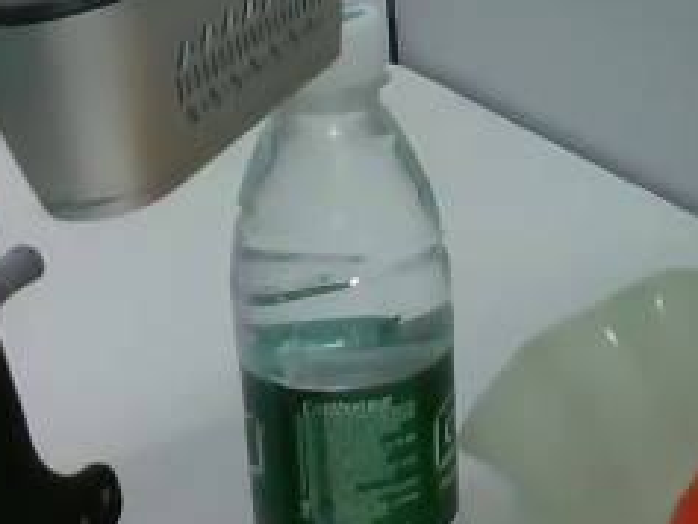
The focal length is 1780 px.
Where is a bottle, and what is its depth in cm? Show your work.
Location: (340, 254)
Edge pixels: (237, 326), (449, 316)
Apparent size = sqrt((449 - 237)**2 + (326 - 316)**2) = 212 px
Real size ~ 5.7 cm
Depth = focal length * real size / apparent size = 1780 * 5.7 / 212 = 47.9 cm
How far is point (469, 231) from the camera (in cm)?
79.2
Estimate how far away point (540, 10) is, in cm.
88.9
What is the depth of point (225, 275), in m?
0.749
